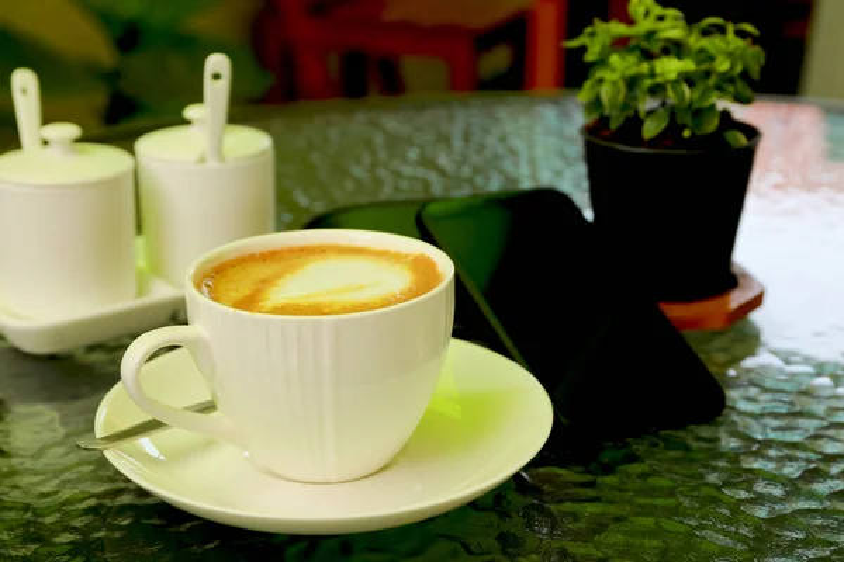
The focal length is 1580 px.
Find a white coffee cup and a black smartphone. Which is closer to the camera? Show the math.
White coffee cup: at (310, 367), depth ≈ 51.2 cm
Black smartphone: at (571, 315), depth ≈ 62.4 cm
Compare the depths: 51.2 < 62.4
Closer to the camera: white coffee cup
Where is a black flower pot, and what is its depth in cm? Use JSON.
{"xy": [671, 212], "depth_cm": 68.1}
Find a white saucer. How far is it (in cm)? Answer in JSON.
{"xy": [394, 496], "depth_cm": 53.1}
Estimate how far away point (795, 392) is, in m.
0.62
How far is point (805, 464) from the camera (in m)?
0.57
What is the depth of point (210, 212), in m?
0.71
